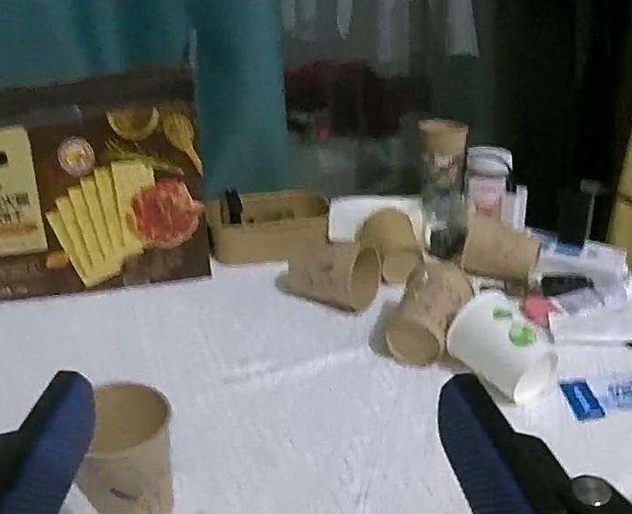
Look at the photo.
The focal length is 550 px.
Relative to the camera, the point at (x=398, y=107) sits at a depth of 1377 mm.
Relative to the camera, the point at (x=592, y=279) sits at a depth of 606 mm.
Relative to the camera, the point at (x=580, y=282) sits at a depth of 601 mm.
